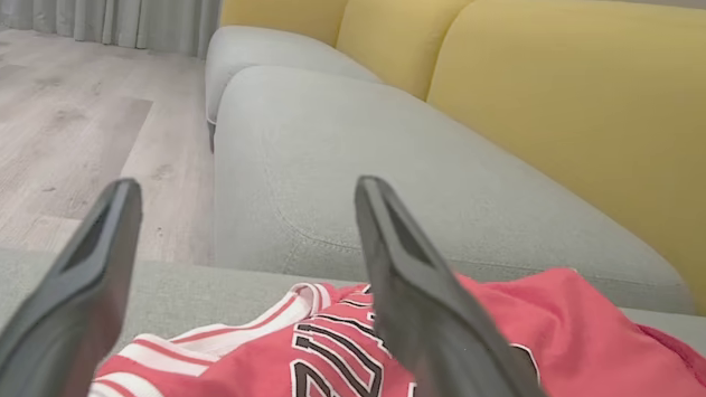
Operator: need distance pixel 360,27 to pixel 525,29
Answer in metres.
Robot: 1.2 m
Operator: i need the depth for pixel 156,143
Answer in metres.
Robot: 1.7 m
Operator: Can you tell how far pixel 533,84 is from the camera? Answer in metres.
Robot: 1.2 m
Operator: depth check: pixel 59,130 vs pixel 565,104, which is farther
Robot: pixel 59,130
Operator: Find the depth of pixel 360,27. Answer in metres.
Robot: 2.4 m
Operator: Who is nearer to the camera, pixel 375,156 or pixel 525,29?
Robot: pixel 375,156
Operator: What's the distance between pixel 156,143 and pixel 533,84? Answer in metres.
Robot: 1.1 m
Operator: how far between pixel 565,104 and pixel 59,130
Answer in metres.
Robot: 1.4 m
